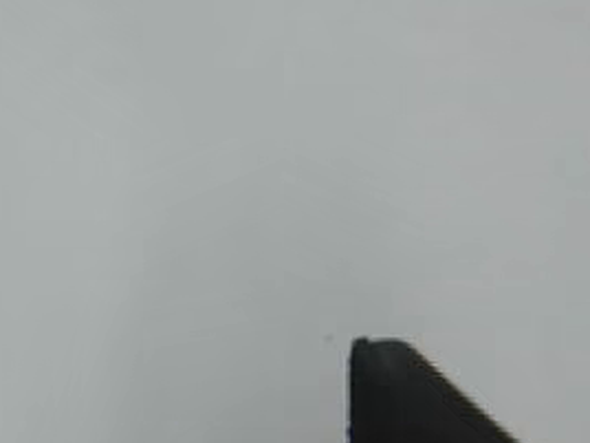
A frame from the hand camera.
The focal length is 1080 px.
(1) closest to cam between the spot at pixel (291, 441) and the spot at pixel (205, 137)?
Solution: the spot at pixel (291, 441)
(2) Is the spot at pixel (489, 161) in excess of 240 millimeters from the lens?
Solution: yes
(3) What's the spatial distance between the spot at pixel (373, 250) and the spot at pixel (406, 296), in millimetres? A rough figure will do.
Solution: 22 millimeters
